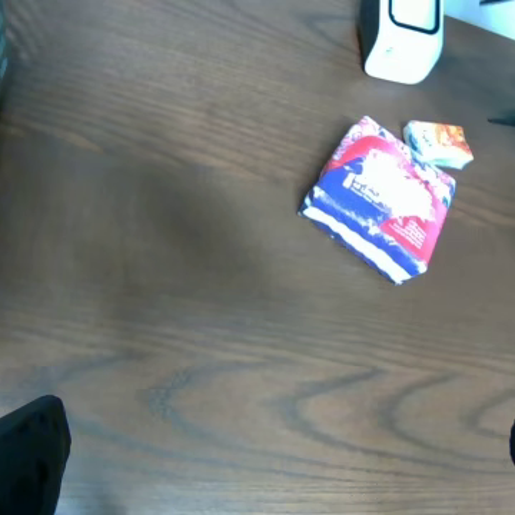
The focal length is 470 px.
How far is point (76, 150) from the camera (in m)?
0.414
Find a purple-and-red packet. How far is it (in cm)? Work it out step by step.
Pixel: (379, 195)
Edges: (330, 162), (436, 239)
Size in the image = sqrt((436 - 330)^2 + (239 - 162)^2) = 131 px
True size ≈ 13.5 cm
Distance from the camera = focal length * true size / size in the image = 470 * 13.5 / 131 = 48.4 cm
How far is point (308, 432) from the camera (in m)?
0.405
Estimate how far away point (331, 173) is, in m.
0.462
